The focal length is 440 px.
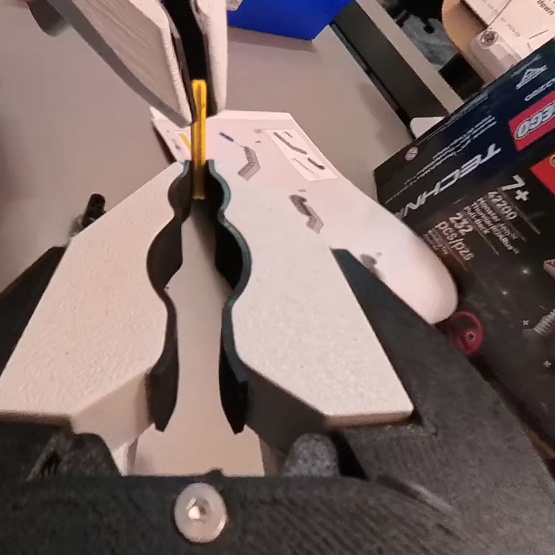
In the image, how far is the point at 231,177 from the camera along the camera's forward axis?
0.117 meters

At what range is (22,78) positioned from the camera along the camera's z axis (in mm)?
209

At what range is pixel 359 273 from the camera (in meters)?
0.094

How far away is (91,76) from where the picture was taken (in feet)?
0.782

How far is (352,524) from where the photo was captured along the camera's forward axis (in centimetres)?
5.6

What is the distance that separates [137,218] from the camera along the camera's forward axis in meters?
0.098

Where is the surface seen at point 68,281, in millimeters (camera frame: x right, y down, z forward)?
(-41, 0, 81)

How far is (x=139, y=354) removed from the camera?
0.237 ft

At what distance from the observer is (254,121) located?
0.308m

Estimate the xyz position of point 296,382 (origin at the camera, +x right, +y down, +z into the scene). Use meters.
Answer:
(0.002, 0.015, 0.073)

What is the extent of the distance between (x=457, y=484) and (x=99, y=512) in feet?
0.145

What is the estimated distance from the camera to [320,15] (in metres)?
0.397

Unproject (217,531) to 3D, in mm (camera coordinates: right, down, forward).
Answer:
(-8, 27, 54)
